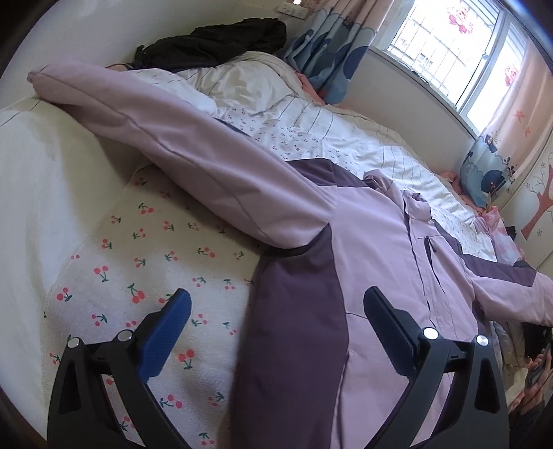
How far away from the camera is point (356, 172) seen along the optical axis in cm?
52.8

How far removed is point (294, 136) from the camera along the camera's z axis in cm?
50.5

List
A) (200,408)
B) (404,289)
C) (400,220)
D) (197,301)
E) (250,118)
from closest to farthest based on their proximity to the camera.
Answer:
1. (200,408)
2. (197,301)
3. (404,289)
4. (400,220)
5. (250,118)

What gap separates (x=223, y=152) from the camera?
179 mm

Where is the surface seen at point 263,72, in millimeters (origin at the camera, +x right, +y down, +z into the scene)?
(-42, -505, 539)

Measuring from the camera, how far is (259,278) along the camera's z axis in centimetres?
21.4

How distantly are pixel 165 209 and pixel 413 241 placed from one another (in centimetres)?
40.4

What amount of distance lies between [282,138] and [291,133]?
0.187 feet

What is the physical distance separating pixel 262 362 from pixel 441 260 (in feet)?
1.41

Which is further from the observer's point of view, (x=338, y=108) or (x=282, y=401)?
(x=338, y=108)

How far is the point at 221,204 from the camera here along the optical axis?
19.3cm

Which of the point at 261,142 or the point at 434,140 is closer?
the point at 261,142

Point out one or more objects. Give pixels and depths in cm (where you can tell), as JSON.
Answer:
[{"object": "cherry-print sheet", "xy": [155, 248], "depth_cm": 16.7}, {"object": "black garment", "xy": [221, 38]}, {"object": "white quilt", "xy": [311, 127], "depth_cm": 57.4}, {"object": "lilac padded jacket", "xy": [373, 241], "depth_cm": 28.0}, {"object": "window", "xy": [449, 45]}]

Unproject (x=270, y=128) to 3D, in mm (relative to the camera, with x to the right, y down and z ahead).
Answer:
(-14, -251, 477)

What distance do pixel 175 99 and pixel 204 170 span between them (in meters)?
0.08

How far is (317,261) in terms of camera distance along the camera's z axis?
0.716ft

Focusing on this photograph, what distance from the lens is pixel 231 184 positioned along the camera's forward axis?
0.598 feet

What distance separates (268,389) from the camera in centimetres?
12.1
